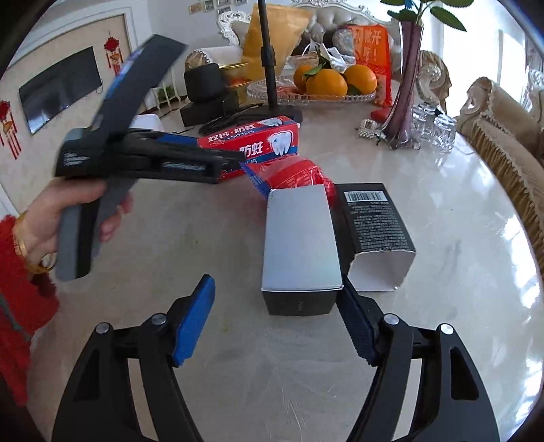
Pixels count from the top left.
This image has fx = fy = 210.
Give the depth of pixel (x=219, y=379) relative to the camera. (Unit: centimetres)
9.5 cm.
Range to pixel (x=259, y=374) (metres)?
0.097 m.
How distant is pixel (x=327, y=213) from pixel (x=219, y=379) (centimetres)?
12.1 cm.
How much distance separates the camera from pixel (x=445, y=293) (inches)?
4.4 in.
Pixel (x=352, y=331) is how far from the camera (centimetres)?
8.4 cm.
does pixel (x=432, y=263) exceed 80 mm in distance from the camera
Yes.
